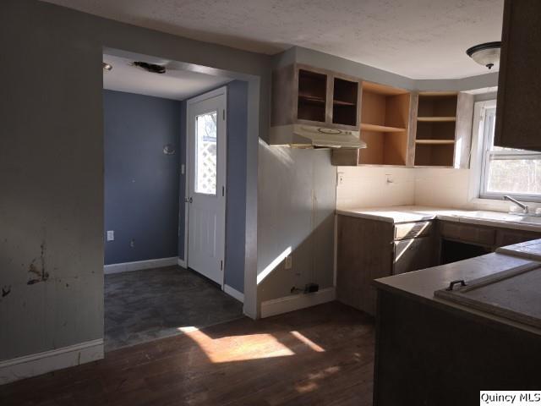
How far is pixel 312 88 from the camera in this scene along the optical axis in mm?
3238

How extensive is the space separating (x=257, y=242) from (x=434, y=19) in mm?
2055

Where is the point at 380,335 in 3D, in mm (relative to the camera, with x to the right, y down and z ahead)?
(454, 544, 1527)

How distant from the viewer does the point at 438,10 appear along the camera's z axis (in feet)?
7.31

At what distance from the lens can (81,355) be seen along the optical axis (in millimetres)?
2441

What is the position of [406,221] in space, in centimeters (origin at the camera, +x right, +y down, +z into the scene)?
(117, 16, 319)

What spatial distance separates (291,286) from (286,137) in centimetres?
137

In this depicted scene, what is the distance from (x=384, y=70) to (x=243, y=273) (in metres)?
2.40

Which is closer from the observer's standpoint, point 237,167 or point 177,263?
point 237,167

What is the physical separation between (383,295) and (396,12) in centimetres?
174

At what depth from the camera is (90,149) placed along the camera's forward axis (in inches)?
95.0

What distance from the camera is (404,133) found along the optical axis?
3.79m

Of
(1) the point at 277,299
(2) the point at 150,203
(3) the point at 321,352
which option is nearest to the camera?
(3) the point at 321,352

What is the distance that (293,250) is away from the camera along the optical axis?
341 centimetres

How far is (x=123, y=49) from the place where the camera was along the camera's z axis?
8.16ft

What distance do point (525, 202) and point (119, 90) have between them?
4.48 meters

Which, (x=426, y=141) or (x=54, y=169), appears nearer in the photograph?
(x=54, y=169)

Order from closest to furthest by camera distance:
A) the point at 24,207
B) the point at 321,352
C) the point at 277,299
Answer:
1. the point at 24,207
2. the point at 321,352
3. the point at 277,299

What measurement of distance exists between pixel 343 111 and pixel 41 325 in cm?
285

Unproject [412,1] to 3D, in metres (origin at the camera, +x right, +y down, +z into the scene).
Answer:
(0.81, -1.15, 2.11)

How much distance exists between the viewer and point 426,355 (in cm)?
138

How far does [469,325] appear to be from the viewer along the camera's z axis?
125cm
